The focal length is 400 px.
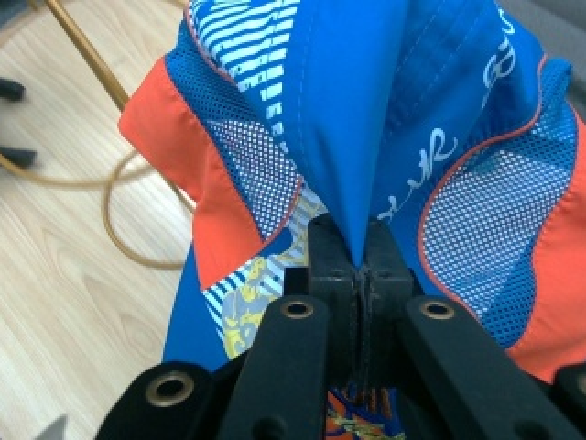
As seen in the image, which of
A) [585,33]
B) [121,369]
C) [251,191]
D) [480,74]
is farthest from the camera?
[585,33]

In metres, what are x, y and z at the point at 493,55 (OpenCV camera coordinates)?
(0.052, -0.042, 0.100)

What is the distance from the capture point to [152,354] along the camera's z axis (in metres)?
0.362

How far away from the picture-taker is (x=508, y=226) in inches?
4.62

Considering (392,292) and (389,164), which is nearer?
(392,292)

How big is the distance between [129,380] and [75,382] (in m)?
0.046

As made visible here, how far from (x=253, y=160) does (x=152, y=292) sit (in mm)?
295

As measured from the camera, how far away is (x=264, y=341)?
0.063m

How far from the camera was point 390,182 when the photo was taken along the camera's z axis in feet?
0.375

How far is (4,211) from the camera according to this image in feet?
1.387

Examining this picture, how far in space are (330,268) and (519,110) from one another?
0.076m

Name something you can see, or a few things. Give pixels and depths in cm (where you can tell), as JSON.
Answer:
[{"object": "pale wooden worktop", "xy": [6, 275], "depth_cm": 39.6}, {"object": "wire stand", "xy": [88, 54]}, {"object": "cap", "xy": [434, 156], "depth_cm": 11.3}]

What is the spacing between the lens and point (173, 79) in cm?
13.8

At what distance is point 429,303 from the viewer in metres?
0.072

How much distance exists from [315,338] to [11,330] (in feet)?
1.361

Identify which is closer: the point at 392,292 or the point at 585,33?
the point at 392,292

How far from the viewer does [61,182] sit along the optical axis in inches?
17.11

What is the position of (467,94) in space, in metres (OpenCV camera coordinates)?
(0.047, -0.034, 0.105)
